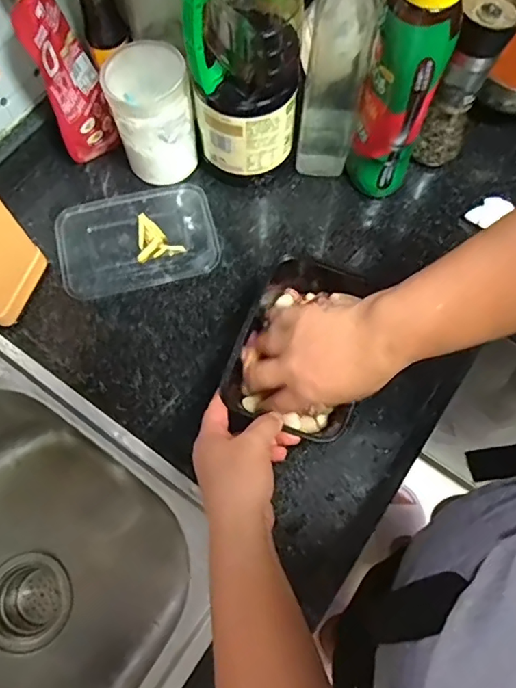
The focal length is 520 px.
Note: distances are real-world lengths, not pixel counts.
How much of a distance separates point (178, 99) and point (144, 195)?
124 millimetres

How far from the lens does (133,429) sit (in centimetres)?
50.2

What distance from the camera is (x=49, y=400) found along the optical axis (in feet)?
1.722

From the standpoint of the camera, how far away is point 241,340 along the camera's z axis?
48.1 centimetres

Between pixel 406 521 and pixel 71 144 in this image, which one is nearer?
pixel 71 144

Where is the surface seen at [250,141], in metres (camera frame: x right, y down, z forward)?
(-0.007, -0.206, 0.529)

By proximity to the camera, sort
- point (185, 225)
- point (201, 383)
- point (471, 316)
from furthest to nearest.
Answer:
point (185, 225) > point (201, 383) > point (471, 316)

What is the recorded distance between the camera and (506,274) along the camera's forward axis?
315mm

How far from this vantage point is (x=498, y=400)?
1.110 meters

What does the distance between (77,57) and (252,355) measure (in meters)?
0.372

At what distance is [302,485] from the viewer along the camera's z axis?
485mm

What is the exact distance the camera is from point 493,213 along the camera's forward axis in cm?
57.1

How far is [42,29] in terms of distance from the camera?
0.485 meters

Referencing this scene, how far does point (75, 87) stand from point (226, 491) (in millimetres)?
451

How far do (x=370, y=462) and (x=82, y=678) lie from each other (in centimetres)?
48.2

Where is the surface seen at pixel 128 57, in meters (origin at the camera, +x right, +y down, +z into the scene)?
(-0.130, -0.287, 0.523)

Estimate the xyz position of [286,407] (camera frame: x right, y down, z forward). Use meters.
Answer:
(0.024, 0.053, 0.433)

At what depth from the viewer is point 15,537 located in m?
0.699

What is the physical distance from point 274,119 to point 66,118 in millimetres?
221

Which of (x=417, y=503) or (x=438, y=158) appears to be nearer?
(x=438, y=158)

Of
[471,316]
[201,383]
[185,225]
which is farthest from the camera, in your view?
[185,225]

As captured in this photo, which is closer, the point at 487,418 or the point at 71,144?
the point at 71,144

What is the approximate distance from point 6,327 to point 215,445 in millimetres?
284
